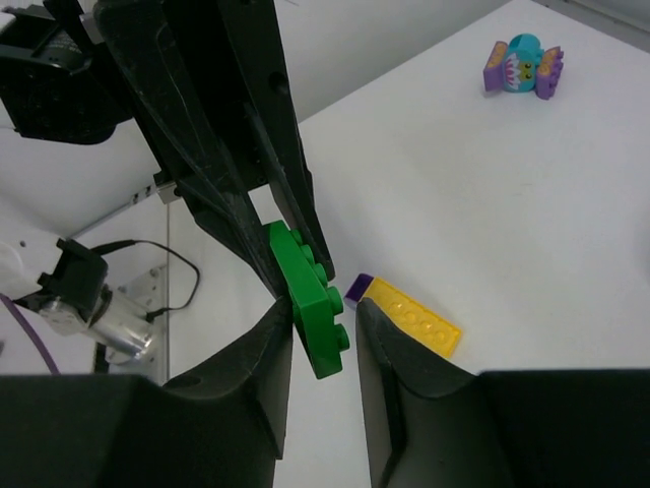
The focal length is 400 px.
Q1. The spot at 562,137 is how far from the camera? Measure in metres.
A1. 0.455

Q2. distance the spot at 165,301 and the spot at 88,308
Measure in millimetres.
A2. 128

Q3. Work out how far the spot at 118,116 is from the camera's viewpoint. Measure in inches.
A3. 9.3

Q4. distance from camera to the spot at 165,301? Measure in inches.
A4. 22.1

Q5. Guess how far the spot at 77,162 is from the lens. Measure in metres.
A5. 0.723

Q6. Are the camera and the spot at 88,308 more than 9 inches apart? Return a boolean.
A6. True

